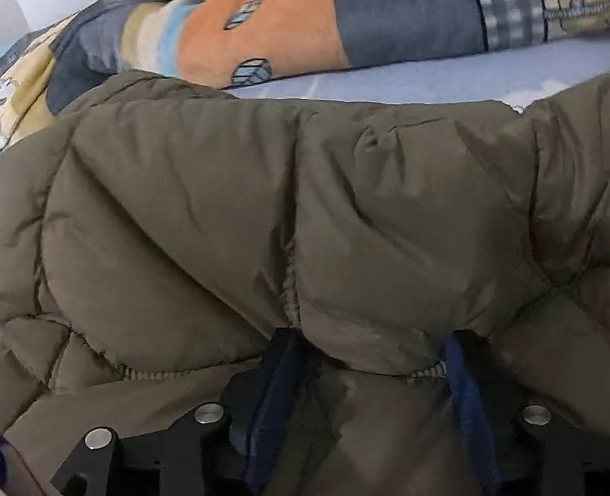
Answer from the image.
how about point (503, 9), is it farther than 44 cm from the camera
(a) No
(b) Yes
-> (a)
